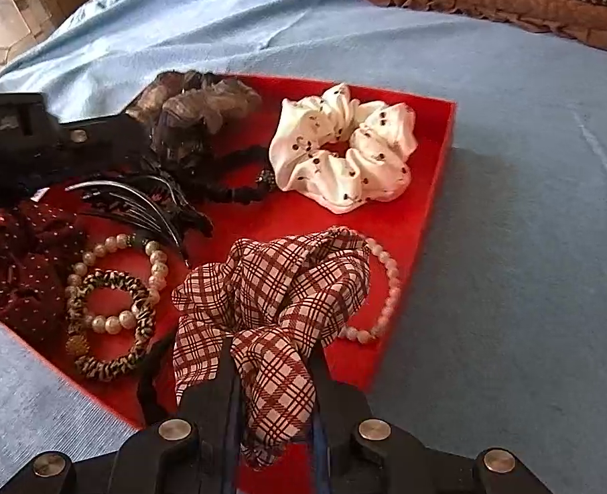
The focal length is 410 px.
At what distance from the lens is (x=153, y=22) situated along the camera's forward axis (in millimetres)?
471

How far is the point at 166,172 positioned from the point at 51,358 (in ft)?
0.42

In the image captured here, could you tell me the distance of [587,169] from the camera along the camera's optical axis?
0.747 ft

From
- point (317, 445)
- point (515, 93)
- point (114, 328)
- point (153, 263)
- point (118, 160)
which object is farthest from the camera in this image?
point (515, 93)

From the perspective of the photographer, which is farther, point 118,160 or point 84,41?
point 84,41

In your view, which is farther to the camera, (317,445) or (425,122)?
(425,122)

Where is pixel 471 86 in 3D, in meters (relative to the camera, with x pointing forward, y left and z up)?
(0.294, -0.137, 0.127)

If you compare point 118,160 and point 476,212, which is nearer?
point 118,160

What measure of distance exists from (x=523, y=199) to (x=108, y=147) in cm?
22.5

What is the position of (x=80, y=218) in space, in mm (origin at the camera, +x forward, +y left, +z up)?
(254, 153, 19)

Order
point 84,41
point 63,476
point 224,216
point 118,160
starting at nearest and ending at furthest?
point 63,476
point 118,160
point 224,216
point 84,41

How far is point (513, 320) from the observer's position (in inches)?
7.21

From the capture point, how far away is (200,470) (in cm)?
6.9

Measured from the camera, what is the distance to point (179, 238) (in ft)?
0.69

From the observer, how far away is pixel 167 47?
399 millimetres

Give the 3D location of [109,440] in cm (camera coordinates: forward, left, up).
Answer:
(16.9, 9.3, -9.6)

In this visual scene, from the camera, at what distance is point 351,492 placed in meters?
0.07

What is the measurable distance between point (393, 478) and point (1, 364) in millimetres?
246

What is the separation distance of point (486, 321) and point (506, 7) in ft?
1.17

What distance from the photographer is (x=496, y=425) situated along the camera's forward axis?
0.15 metres

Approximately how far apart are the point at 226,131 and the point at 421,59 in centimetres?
18.5

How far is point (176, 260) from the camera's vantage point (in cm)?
22.7

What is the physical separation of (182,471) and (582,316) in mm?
199
